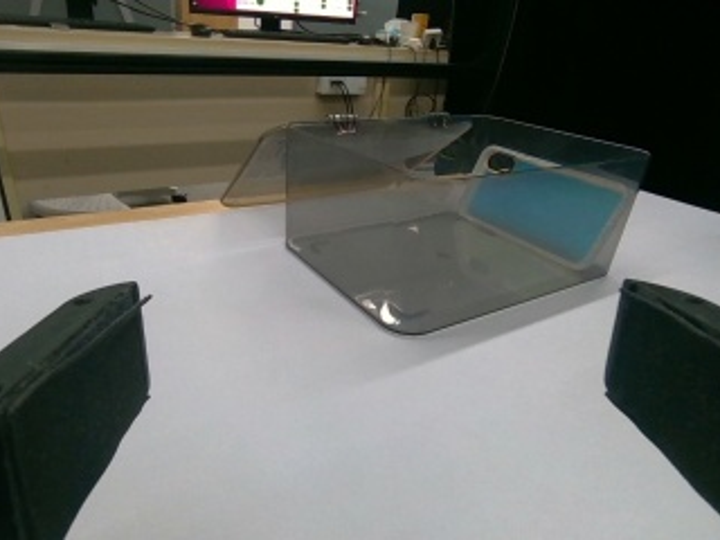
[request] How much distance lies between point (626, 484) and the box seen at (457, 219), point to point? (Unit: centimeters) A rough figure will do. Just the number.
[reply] 15
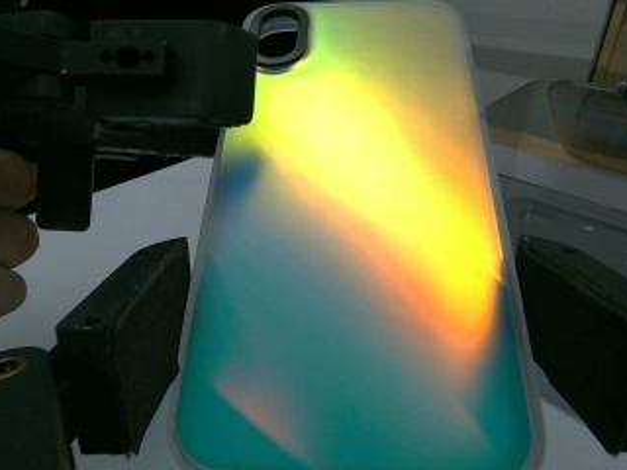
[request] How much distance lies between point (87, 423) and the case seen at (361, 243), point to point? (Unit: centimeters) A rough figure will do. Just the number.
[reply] 6
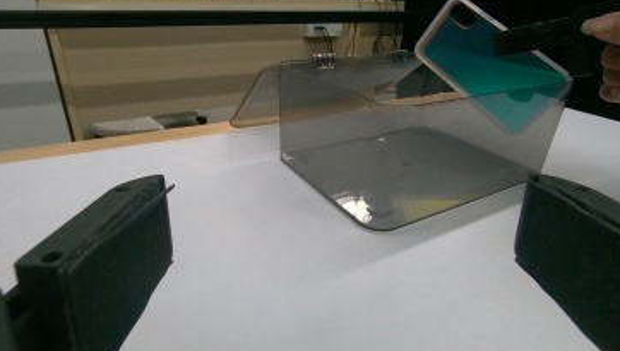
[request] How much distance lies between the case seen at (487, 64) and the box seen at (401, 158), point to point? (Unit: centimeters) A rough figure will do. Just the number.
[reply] 19
